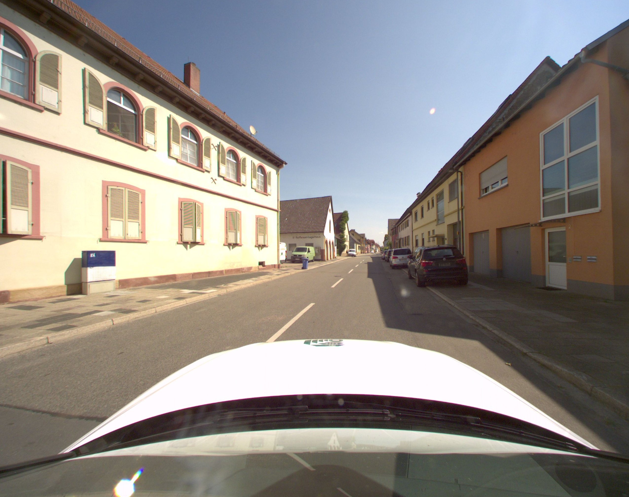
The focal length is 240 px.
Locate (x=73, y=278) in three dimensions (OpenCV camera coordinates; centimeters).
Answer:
(-759, 94, 773)

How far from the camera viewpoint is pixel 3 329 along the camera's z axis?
14.5 ft

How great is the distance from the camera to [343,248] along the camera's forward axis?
187 feet

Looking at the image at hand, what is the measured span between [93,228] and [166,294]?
3.43 meters

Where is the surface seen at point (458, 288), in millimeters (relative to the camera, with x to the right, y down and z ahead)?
(5276, 1466, 8660)

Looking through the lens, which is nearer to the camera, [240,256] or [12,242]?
[12,242]

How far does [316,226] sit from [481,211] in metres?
22.1

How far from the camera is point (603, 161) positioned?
6110 millimetres

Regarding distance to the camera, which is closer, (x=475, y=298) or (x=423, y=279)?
(x=475, y=298)

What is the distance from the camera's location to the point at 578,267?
6.87 metres

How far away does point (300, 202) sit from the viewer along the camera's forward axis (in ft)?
128

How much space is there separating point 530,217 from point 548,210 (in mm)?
567

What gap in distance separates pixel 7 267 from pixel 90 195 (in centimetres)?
285

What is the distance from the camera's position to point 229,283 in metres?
10.4

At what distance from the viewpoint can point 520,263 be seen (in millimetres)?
9802

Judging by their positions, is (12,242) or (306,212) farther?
(306,212)

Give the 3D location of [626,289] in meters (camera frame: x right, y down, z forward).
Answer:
(7.86, 1.02, 5.85)

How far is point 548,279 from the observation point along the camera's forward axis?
816 cm

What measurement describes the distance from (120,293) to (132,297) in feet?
3.46

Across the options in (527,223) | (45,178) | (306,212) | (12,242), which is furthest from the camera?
(306,212)

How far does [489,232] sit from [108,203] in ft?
53.5

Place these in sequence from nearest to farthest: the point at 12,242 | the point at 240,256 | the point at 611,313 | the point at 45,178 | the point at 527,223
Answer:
the point at 611,313
the point at 12,242
the point at 45,178
the point at 527,223
the point at 240,256

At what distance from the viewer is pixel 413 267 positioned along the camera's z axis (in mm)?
10678
